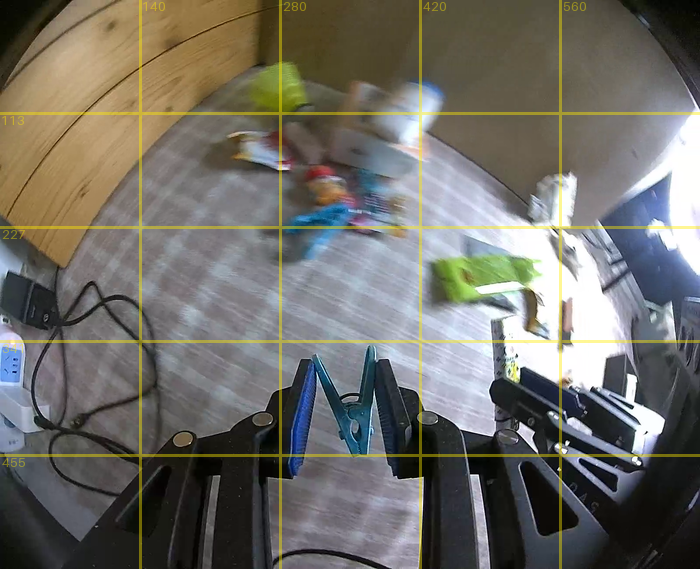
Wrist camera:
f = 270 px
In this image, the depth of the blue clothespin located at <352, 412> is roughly 11 cm.
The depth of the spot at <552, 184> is 30 cm.
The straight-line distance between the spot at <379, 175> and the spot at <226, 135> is 18 cm.
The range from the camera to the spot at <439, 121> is 31 cm.
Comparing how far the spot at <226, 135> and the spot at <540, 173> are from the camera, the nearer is the spot at <226, 135>.
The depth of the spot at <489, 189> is 32 cm.
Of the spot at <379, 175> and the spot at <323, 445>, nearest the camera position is the spot at <323, 445>.
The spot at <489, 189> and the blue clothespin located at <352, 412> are 35 cm apart.
